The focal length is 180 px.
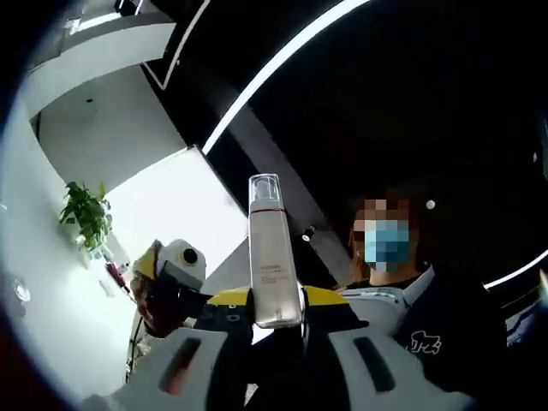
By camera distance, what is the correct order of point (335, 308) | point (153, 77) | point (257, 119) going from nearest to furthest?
point (335, 308), point (257, 119), point (153, 77)

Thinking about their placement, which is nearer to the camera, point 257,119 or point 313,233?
point 257,119

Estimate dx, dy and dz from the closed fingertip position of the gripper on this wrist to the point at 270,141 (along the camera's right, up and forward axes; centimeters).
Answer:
(-8.4, 81.4, 194.8)

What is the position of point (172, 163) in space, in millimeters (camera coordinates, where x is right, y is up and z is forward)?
(-1597, 645, 2368)

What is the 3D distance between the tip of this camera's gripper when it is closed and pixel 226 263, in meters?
2.595

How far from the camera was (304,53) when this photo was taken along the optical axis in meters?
1.235

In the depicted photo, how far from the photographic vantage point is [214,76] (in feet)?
6.057

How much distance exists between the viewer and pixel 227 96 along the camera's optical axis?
1963mm

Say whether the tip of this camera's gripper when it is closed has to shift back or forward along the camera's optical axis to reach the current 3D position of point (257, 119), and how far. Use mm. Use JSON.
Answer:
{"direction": "forward", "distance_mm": 1844}

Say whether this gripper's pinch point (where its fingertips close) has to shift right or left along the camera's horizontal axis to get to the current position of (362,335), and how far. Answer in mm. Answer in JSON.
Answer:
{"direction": "right", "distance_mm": 39}

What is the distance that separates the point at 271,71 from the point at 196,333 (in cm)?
176.5

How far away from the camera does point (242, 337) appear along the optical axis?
6.2cm

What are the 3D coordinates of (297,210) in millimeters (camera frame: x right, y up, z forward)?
(275, -65, 2456)

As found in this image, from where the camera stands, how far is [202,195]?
8.439 ft

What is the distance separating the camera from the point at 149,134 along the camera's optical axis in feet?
6.976

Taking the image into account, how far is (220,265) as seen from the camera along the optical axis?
2.411 metres

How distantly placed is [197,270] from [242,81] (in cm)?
220.7

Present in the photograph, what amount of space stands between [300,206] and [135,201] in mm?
2276

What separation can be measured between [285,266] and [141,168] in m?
2.741

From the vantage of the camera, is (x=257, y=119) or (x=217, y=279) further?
(x=217, y=279)

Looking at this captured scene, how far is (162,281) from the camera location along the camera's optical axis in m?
0.171

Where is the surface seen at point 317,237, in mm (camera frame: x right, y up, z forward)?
(566, -456, 2496)

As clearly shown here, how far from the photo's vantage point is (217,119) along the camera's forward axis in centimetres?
224.8

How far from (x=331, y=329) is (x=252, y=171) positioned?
2533 mm

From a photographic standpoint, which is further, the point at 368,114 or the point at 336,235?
the point at 336,235

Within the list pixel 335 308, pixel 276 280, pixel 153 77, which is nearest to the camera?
pixel 335 308
